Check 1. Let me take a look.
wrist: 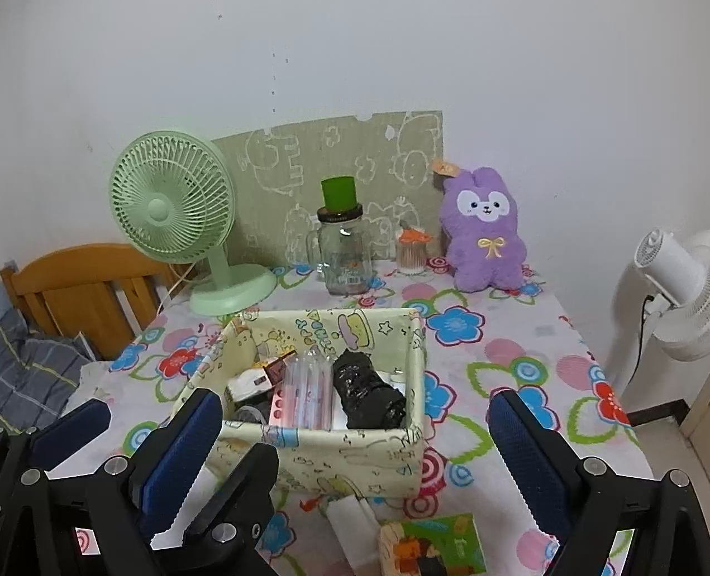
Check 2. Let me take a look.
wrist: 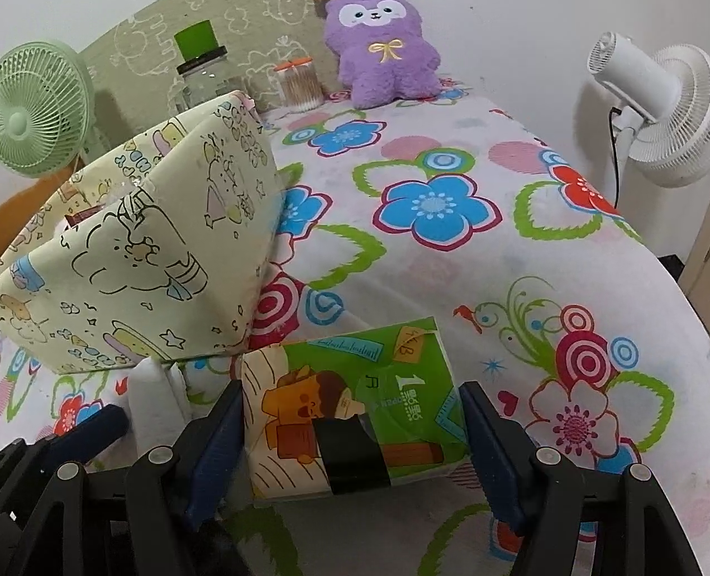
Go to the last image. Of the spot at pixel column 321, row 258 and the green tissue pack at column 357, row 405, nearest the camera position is the green tissue pack at column 357, row 405.
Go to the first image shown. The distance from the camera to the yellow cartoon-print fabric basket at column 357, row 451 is 8 inches.
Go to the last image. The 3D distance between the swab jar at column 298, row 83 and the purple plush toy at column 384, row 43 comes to 5 inches.
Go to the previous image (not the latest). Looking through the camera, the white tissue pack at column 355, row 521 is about 9 inches away.
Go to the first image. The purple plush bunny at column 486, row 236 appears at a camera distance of 20 inches.
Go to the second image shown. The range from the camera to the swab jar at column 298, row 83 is 17 inches.
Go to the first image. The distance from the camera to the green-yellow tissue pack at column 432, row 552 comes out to 7 inches.
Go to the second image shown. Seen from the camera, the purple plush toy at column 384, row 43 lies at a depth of 14 inches.
